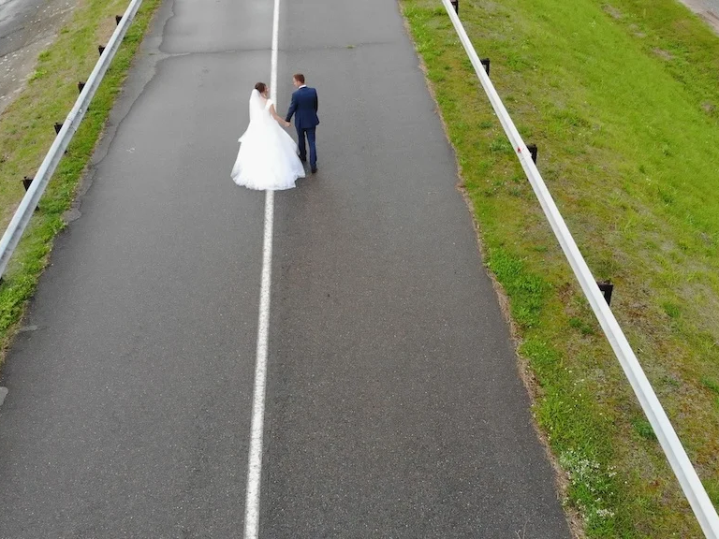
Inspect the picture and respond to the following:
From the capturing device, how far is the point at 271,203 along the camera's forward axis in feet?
34.3

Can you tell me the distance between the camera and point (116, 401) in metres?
7.34

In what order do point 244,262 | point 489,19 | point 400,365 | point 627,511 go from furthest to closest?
1. point 489,19
2. point 244,262
3. point 400,365
4. point 627,511

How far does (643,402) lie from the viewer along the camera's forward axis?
5.91 m

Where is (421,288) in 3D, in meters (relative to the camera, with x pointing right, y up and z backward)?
(0.88, -0.27, -8.65)

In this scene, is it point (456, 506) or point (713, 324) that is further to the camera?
point (713, 324)

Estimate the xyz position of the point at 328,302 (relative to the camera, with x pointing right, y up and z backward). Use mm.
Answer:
(-420, -454, -8483)

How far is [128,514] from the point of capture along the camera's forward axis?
6.21 metres

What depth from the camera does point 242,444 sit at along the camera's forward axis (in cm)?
674

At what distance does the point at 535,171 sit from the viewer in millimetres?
8953

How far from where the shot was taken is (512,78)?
46.9 ft

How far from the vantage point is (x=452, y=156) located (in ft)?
37.5

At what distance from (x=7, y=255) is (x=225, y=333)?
3.22 meters

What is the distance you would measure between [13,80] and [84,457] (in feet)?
51.0

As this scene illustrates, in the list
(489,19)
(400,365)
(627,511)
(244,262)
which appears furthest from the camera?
(489,19)

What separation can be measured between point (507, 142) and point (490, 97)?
900 millimetres

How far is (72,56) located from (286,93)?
25.2ft

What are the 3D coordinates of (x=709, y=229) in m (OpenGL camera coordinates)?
(6.68, 0.76, -11.47)

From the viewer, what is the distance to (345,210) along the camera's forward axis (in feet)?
33.7

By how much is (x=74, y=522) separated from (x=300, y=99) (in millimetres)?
7017

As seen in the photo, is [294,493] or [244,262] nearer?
[294,493]

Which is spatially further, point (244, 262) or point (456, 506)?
point (244, 262)

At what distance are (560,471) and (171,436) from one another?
4185mm
